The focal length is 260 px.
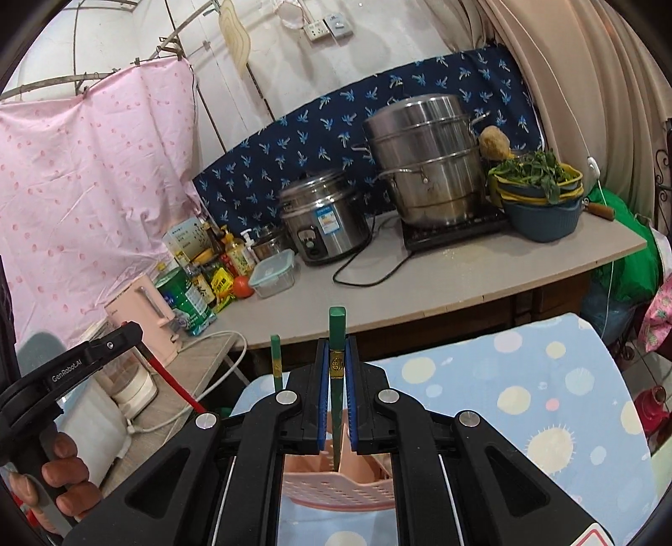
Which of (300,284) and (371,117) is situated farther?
(300,284)

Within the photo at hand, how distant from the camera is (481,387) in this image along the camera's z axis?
0.300 meters

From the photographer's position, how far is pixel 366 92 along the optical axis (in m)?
0.730

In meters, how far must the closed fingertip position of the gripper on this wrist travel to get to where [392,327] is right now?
0.445

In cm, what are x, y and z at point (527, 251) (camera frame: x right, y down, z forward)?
(41.2, -6.7, 45.4)

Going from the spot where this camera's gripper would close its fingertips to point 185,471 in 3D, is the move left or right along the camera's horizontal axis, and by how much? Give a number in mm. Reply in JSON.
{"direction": "left", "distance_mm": 38}

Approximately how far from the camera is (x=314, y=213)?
2.335 ft

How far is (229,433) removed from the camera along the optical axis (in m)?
0.064

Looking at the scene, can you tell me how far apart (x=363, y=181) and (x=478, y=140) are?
0.468 meters

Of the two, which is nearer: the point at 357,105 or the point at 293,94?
the point at 357,105

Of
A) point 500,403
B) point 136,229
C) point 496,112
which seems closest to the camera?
point 500,403

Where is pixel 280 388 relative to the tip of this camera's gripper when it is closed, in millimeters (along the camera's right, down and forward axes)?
(-54, 61, 92)

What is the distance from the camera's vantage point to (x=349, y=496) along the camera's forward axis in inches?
7.52

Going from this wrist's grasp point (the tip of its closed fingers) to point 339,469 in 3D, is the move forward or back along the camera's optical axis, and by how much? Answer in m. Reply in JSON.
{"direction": "forward", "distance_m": 0.029}

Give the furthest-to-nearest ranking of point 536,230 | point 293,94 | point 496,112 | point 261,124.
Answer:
point 261,124
point 293,94
point 496,112
point 536,230

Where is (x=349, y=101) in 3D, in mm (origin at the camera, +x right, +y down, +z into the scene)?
(41, -637, 758)

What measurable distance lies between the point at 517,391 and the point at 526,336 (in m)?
0.104

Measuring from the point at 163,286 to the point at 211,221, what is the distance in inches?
22.37

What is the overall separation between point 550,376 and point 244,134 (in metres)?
1.287

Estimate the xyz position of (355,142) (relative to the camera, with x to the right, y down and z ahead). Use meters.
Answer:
(0.062, -0.501, 0.838)

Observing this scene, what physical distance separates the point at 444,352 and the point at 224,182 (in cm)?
107.2

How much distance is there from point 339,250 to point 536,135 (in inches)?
31.34

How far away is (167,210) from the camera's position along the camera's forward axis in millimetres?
901

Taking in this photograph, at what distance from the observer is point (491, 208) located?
578mm

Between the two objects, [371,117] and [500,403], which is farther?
[371,117]

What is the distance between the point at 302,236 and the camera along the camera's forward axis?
751 mm

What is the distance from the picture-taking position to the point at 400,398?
0.074 m
